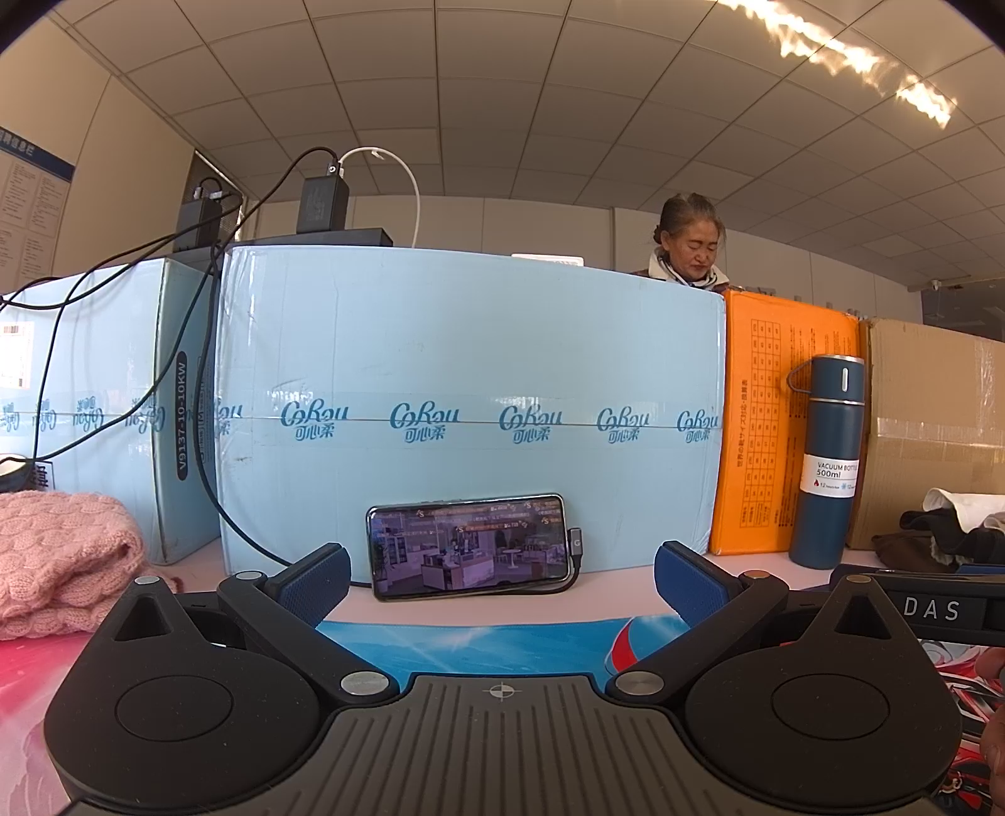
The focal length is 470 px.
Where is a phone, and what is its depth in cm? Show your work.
Position in the image: (494, 545)
Opposite edges: (370, 554), (566, 540)
Size in pixels = √((566 − 370)² + (554 − 540)²) = 196 px
Actual size ≈ 16.0 cm
Depth = focal length × actual size / size in pixels = 470 × 16.0 / 196 = 38.4 cm
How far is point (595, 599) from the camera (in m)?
0.363
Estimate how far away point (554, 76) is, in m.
2.015
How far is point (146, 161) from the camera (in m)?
1.901
